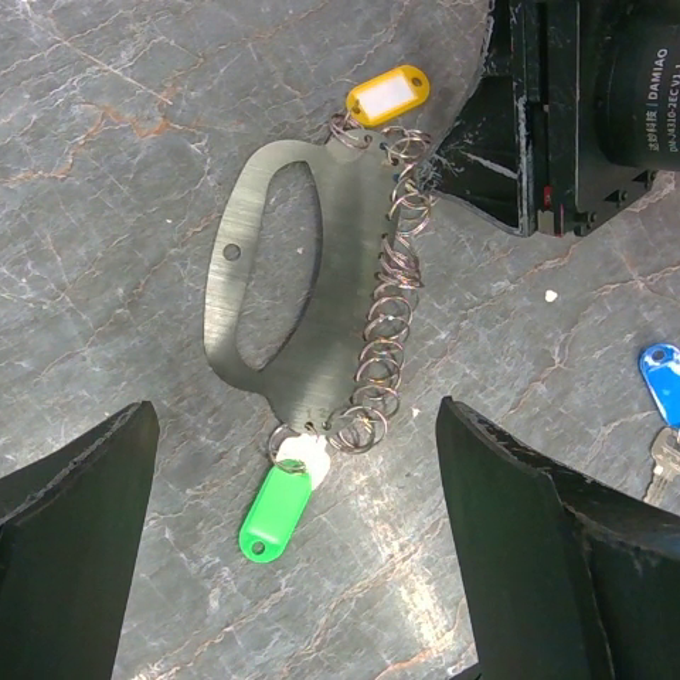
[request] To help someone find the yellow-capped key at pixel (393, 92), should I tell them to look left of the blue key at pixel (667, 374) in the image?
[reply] Yes
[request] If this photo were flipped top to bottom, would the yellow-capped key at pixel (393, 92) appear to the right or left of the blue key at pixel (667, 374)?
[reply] Left
